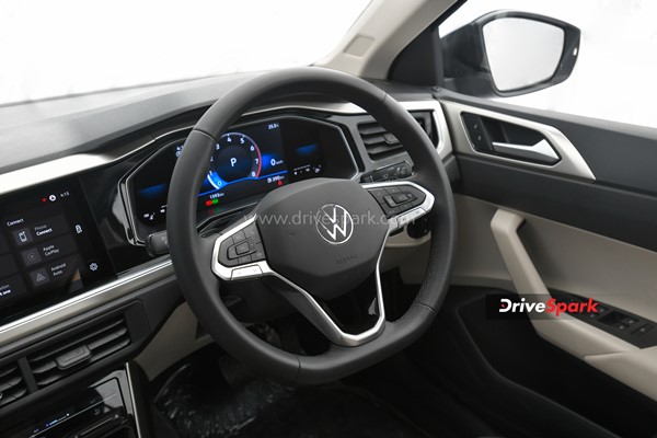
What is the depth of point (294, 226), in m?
0.698
